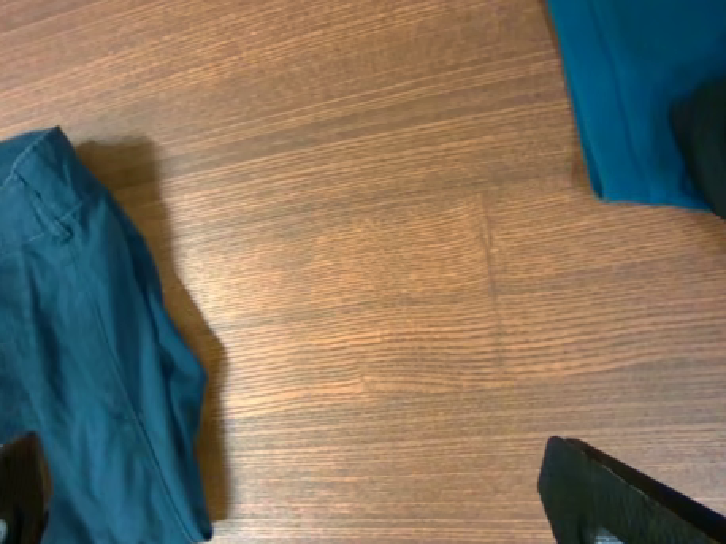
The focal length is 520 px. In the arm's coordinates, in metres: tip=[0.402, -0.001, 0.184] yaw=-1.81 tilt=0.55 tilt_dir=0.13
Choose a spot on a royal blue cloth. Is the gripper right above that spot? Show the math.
Royal blue cloth: pixel (642, 67)
Where the gripper would land: (382, 361)
Offset right in the image ≈ 0.131 m
Offset up in the image ≈ 0.150 m
Image right, in the arm's axes = (cos(yaw), sin(yaw)) = (cos(-1.81), sin(-1.81)) = (-0.237, -0.972)
Image up, in the arm's axes = (-sin(yaw), cos(yaw)) = (0.972, -0.237)
Move = offset right * image right + offset up * image up = 0.131 * (-0.237, -0.972) + 0.150 * (0.972, -0.237) = (0.115, -0.163) m
Goal = tip + move = (0.402, -0.001) + (0.115, -0.163) = (0.517, -0.164) m
Distance to move = sqrt(0.115^2 + (-0.163)^2) = 0.199 m
Lined up (within 0.02 m)? 0.199 >= 0.02, so no
